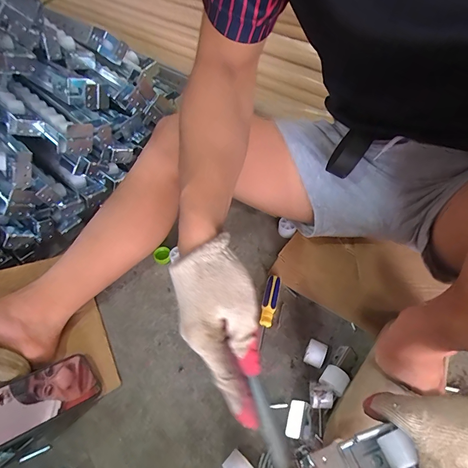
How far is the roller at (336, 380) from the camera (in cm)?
47.0
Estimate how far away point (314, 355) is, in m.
0.473
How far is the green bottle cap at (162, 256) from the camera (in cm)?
61.4
